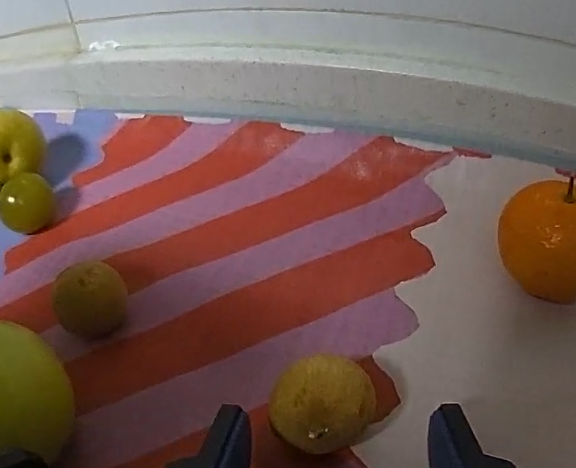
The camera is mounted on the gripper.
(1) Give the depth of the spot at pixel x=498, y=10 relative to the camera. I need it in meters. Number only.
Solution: 0.17
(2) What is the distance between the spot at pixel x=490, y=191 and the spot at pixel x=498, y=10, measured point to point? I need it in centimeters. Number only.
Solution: 7
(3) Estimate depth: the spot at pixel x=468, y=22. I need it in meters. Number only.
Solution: 0.18
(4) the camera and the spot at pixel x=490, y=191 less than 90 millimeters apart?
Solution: No.
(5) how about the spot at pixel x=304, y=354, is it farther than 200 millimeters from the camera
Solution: No.
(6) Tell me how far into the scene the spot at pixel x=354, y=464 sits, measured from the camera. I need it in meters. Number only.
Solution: 0.12
